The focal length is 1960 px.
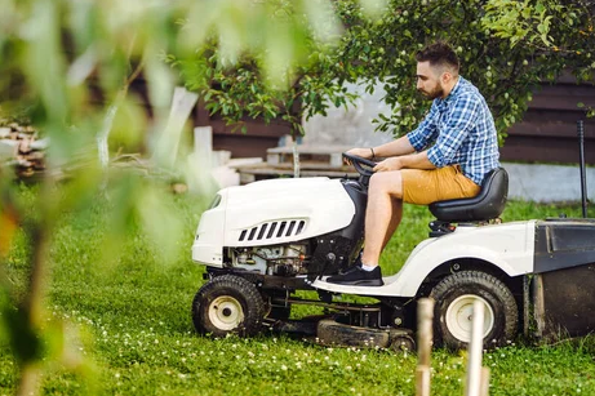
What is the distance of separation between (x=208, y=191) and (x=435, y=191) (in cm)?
580

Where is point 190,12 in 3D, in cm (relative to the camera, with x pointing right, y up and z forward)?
(-22, 38, 400)

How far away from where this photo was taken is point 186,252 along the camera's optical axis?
47.3ft

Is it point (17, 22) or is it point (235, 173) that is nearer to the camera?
point (17, 22)

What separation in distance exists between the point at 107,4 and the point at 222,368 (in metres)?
5.04

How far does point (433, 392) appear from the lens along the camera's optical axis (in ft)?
26.7

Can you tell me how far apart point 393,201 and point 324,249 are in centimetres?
43

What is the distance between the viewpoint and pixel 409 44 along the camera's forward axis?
38.3ft

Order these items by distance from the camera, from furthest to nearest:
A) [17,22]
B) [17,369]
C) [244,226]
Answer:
[244,226] → [17,369] → [17,22]

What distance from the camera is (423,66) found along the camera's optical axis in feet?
31.9

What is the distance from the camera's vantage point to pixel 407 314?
9.99 meters

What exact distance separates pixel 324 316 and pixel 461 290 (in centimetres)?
121

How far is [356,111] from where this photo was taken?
19.6 meters

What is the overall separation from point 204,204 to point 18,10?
1371cm

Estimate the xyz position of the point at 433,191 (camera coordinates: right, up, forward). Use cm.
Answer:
(67, 3, 969)

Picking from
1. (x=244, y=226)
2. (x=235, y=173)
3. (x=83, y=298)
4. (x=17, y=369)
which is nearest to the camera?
(x=17, y=369)

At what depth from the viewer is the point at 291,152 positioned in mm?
19320

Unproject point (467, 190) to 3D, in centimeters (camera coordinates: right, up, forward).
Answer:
(84, 4, 970)

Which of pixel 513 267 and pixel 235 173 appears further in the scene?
pixel 235 173

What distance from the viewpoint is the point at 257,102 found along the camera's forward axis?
13.8 metres

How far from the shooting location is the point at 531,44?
985 centimetres

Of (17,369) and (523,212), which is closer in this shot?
(17,369)

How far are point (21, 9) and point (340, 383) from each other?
474cm
